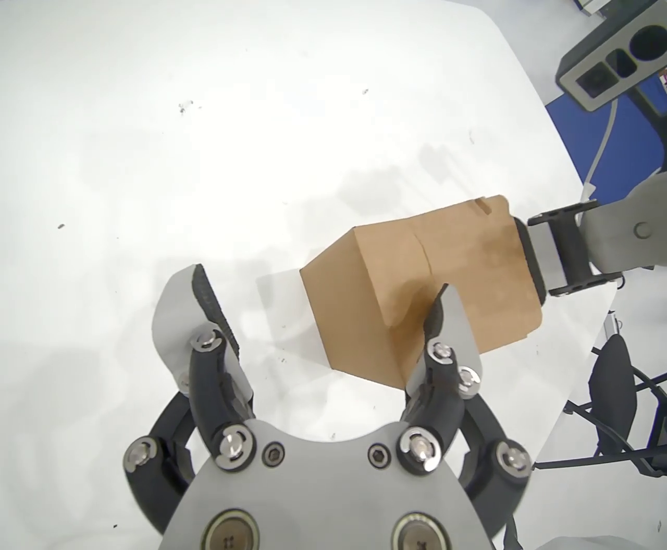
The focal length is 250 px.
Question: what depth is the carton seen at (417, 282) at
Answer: 117mm

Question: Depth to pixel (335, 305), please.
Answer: 150mm

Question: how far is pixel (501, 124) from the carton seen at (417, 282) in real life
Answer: 388mm

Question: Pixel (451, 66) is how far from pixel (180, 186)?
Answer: 386mm

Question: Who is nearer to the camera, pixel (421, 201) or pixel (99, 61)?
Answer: pixel (99, 61)

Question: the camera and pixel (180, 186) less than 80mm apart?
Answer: no

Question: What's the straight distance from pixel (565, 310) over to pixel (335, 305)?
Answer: 388mm

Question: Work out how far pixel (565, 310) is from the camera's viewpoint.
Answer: 338mm

